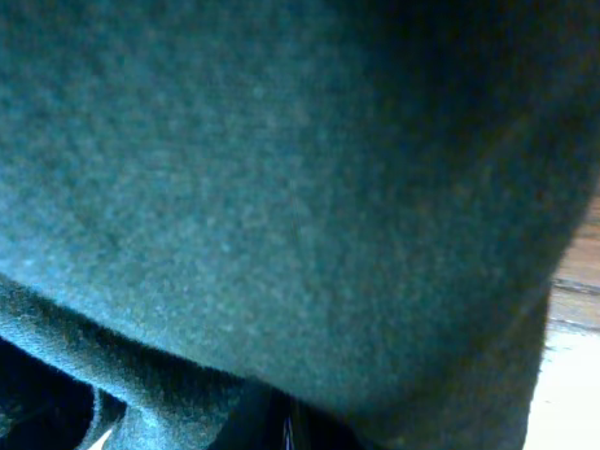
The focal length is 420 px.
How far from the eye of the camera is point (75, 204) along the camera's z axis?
0.066 meters

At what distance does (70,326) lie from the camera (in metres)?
0.080

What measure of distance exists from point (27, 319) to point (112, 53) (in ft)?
0.174

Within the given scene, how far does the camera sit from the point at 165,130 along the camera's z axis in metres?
0.061

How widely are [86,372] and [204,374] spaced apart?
0.023 m

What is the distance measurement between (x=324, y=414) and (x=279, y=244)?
27 mm

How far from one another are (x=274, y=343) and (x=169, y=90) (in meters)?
0.043

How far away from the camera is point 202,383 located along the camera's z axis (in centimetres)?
8.9

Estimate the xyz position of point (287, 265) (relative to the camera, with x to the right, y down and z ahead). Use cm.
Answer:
(-0.2, 0.6, 6.4)

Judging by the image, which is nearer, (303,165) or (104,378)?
(303,165)

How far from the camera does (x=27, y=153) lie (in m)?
0.064

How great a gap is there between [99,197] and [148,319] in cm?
2.3

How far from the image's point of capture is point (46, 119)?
0.204 feet

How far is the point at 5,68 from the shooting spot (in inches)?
2.36

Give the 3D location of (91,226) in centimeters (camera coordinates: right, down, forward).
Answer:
(-3.4, 0.0, 6.7)

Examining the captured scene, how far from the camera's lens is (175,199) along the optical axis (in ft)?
0.211

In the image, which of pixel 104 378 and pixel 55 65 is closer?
pixel 55 65

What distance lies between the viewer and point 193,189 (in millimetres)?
63

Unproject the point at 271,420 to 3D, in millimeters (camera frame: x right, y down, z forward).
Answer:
(-4, 30, 64)

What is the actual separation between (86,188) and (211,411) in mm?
53

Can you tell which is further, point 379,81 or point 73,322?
point 73,322
